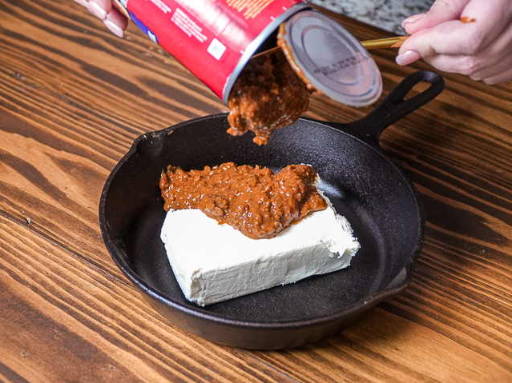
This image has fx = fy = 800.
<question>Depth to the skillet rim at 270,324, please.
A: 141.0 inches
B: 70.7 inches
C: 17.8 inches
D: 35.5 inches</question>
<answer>C</answer>
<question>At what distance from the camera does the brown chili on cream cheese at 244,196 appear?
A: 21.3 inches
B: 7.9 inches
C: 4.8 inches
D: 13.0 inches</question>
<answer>A</answer>
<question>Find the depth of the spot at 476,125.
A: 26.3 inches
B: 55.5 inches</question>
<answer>A</answer>
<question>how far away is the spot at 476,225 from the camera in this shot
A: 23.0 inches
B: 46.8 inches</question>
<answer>A</answer>
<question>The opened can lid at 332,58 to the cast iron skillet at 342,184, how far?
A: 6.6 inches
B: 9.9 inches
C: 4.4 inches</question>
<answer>A</answer>
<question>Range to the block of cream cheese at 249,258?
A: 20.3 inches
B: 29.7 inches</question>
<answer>A</answer>
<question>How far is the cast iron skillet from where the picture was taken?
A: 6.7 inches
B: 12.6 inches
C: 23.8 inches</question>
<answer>C</answer>
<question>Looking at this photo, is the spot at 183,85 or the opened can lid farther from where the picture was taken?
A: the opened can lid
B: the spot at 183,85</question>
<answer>B</answer>
